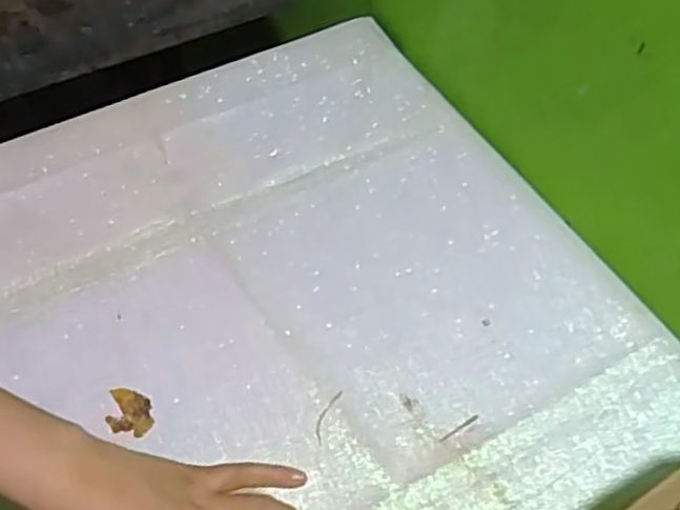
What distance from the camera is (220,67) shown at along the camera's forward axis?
2.329 feet

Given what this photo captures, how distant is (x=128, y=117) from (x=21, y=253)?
16.6cm

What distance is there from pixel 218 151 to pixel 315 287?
158 mm

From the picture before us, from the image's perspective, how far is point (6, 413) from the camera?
1.109 ft

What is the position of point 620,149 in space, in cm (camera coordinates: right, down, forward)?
(21.6, -8.4, 62.9)

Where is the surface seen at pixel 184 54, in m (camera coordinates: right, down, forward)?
(-0.169, -0.218, 0.766)

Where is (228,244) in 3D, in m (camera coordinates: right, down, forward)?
(-0.097, -0.009, 0.615)

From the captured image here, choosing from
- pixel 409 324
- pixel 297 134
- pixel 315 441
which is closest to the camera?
pixel 315 441

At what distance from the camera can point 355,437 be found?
21.56 inches

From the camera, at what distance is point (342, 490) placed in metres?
0.53

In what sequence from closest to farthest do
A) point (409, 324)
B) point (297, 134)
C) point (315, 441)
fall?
1. point (315, 441)
2. point (409, 324)
3. point (297, 134)

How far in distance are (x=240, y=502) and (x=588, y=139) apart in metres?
0.43

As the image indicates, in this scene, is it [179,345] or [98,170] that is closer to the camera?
[179,345]

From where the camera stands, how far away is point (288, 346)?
0.57 meters

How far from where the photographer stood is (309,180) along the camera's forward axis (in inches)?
26.04

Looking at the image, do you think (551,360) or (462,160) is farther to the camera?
(462,160)

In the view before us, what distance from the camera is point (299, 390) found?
558 millimetres

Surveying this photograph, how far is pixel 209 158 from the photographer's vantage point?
2.126 feet

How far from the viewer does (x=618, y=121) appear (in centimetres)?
61.5

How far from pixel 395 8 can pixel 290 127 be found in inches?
7.87

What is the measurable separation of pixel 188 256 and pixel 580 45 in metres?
0.35

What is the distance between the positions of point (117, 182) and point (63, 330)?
143mm
